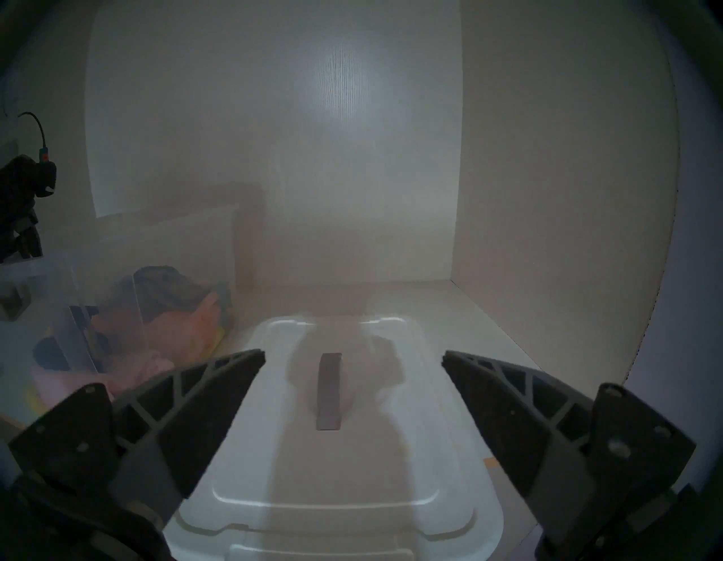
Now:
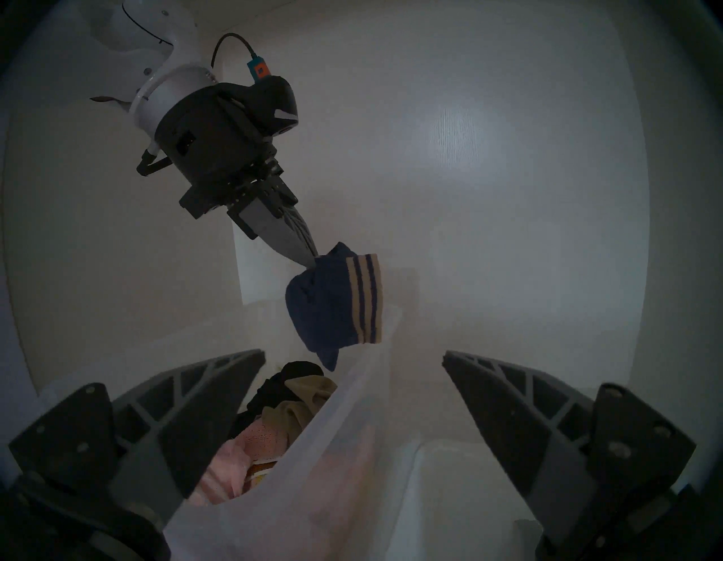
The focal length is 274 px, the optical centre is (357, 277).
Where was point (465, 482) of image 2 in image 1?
[292, 340]
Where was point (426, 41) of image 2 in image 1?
out of view
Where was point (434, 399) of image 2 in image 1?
[283, 296]
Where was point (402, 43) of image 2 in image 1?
out of view
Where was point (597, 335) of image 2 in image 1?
[416, 236]
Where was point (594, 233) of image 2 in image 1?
[409, 149]
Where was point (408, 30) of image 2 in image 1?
out of view
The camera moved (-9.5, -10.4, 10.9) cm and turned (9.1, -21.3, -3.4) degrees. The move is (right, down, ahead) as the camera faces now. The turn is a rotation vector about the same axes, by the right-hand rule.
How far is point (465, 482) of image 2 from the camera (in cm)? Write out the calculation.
Same point in image 1: (292, 340)
Lens distortion: too large to triangulate
Depth ≈ 33.4 cm
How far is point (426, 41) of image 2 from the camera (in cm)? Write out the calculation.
Same point in image 1: out of view, so can't triangulate
Depth ≈ 50.3 cm
